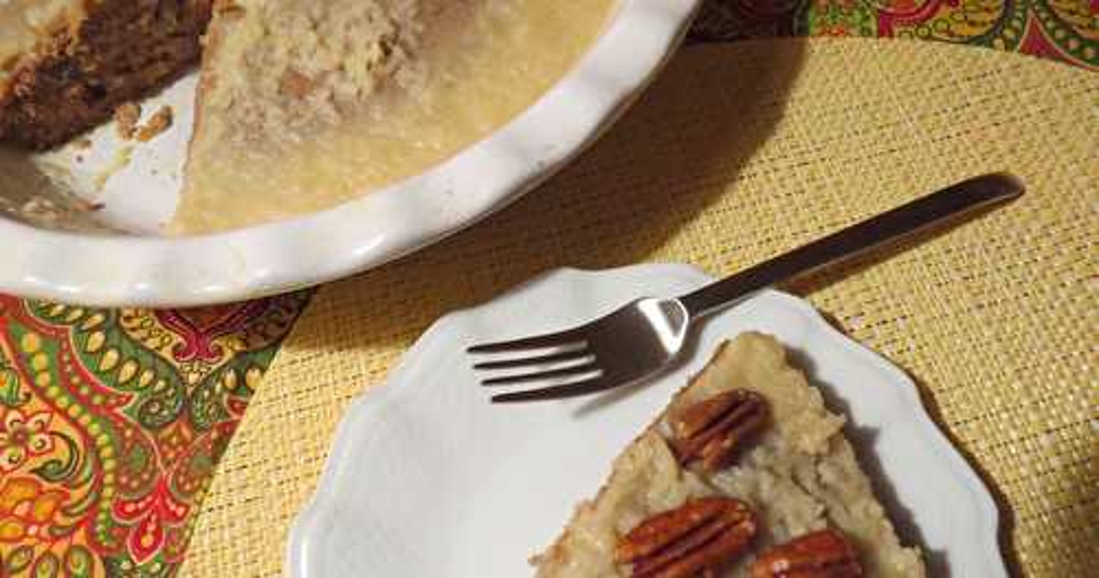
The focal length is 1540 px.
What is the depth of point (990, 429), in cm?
45.7
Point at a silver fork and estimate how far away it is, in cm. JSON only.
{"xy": [671, 319], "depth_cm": 45.9}
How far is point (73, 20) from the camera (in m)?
0.575
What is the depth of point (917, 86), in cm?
53.1
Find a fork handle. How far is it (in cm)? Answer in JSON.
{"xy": [856, 240], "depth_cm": 48.2}
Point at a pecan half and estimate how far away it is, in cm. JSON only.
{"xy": [717, 427], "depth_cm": 41.9}
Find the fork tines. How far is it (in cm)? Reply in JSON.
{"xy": [539, 365], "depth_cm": 45.5}
